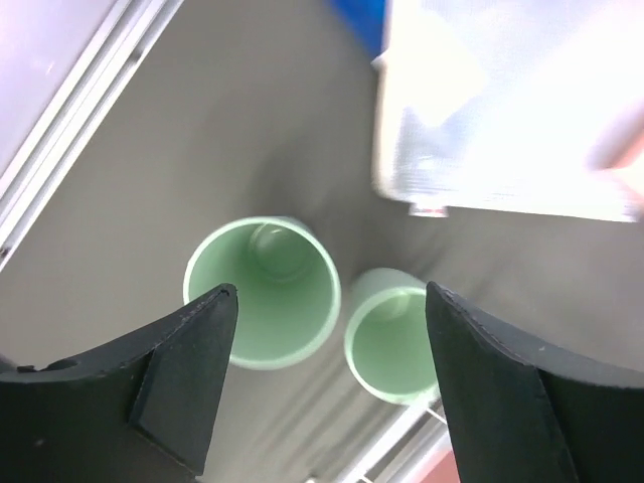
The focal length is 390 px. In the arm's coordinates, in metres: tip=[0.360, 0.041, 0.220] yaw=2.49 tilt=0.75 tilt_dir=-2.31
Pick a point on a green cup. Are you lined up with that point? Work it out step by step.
Green cup: at (283, 272)
Going straight down, the gripper lands at: (313, 235)
Error right in the picture ≈ -0.027 m
Error up in the picture ≈ -0.033 m
Picture right, in the arm's axes = (cos(yaw), sin(yaw)) = (cos(2.49), sin(2.49)) = (-0.795, 0.606)
Picture up, in the arm's axes = (-sin(yaw), cos(yaw)) = (-0.606, -0.795)
Move = error right * picture right + error up * picture up = -0.027 * (-0.795, 0.606) + (-0.033) * (-0.606, -0.795) = (0.041, 0.010) m
Goal = tip + move = (0.360, 0.041) + (0.041, 0.010) = (0.401, 0.051) m
Length of the move = sqrt(0.041^2 + 0.010^2) = 0.042 m
Lined up (within 0.02 m)? 0.042 >= 0.02, so no
